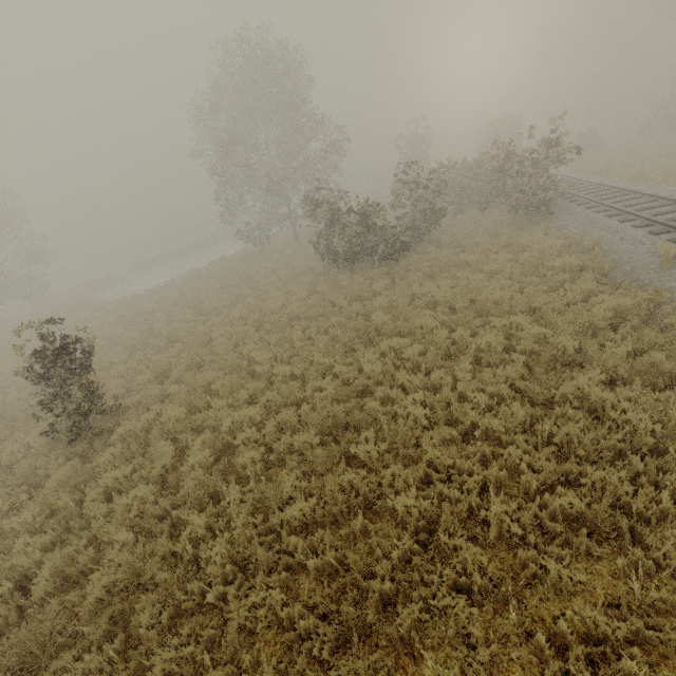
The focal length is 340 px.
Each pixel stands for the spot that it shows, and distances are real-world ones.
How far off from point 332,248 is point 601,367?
44.4 feet

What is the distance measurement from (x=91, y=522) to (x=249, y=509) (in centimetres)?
354

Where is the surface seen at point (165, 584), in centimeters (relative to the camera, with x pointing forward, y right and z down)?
(475, -243, 347)

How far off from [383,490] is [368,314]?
7519 millimetres

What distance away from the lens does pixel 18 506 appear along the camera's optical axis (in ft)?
26.2

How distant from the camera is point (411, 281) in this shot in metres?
13.9

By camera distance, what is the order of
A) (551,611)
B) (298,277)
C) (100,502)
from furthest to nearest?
(298,277) > (100,502) > (551,611)

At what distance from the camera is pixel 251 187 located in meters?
25.5

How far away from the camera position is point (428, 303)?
1170 cm

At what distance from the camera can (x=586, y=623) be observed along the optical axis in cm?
362

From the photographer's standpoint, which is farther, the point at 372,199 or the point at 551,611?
the point at 372,199

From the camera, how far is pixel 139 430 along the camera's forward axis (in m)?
9.07

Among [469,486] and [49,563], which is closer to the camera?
[469,486]

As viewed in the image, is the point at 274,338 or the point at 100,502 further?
the point at 274,338

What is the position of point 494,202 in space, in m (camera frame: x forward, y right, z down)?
(20.95, 9.72, -8.41)

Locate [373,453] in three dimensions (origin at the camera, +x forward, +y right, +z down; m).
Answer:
(5.81, 0.61, 1.99)

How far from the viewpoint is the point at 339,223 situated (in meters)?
17.2

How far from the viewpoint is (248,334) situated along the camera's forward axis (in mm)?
12711

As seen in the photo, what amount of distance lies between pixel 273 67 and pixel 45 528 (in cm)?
2644

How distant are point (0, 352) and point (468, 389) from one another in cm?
2947

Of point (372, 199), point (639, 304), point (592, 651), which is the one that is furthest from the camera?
point (372, 199)

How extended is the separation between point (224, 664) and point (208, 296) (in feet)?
65.4
